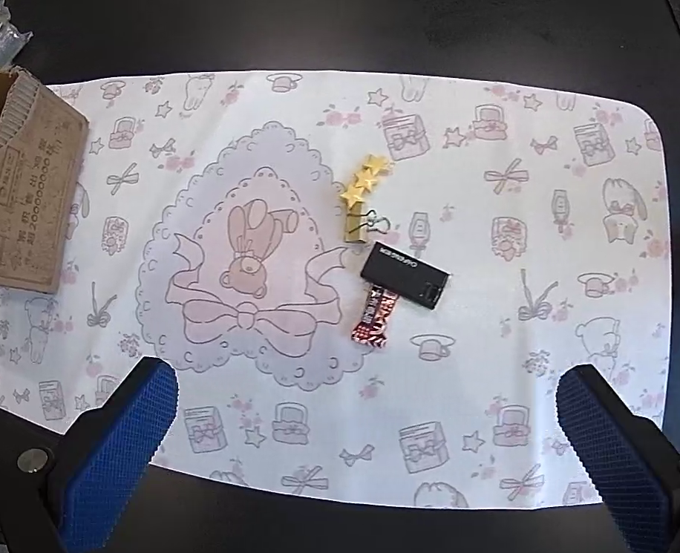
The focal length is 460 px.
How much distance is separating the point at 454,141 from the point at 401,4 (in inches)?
6.73

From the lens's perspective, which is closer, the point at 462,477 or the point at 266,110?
the point at 462,477

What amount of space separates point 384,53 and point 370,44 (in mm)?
19

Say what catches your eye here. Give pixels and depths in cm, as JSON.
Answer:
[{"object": "red candy wrapper", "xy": [373, 319], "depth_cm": 37.3}, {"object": "open cardboard box", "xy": [1, 188], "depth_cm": 32.3}, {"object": "white patterned mat", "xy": [550, 358], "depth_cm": 36.3}, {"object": "gold star binder clip", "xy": [355, 231], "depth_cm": 38.6}]

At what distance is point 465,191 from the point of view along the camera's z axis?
38.8 cm

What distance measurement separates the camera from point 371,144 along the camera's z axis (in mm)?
403

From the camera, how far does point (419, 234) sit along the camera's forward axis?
15.28 inches

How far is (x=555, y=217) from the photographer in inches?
14.81

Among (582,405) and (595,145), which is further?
(595,145)

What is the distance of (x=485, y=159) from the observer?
39.0 cm

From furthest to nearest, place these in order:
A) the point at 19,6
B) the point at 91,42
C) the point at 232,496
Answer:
the point at 19,6 > the point at 91,42 > the point at 232,496

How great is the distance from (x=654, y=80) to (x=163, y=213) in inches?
21.09

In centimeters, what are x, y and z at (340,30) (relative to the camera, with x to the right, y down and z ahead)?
(-0.2, -25.1, 42.2)

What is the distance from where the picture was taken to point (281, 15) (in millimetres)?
433

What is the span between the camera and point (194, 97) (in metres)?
0.431

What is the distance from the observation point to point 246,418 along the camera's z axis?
0.386m

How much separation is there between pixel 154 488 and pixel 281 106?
0.394m

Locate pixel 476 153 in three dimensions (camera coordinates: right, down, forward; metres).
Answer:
(0.123, -0.111, 0.391)
